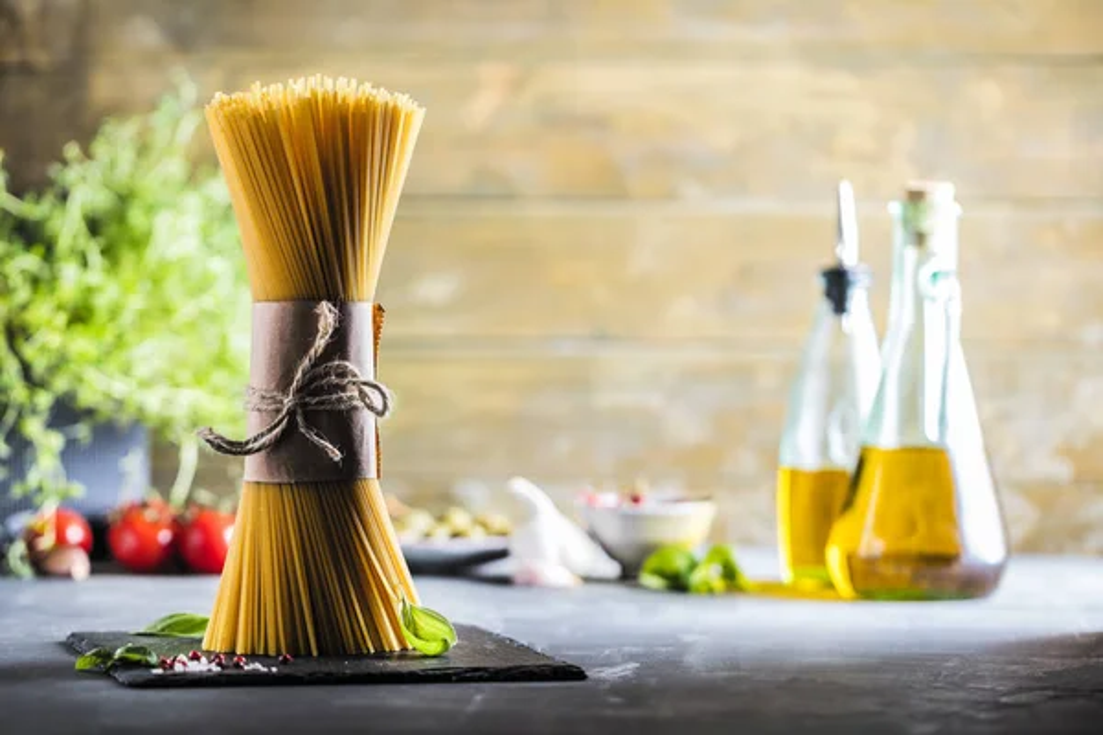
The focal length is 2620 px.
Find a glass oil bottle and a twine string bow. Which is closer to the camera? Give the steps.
Glass oil bottle: pixel (923, 436), depth ≈ 143.3 cm
Twine string bow: pixel (307, 397), depth ≈ 112.5 cm
Compare the depths: 112.5 < 143.3
Closer to the camera: twine string bow
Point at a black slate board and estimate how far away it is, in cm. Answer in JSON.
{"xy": [350, 669], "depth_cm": 109.8}
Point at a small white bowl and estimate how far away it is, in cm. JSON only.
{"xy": [648, 528], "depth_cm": 161.0}
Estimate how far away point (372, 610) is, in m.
1.13
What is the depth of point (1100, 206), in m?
1.95
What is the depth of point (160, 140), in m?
1.90
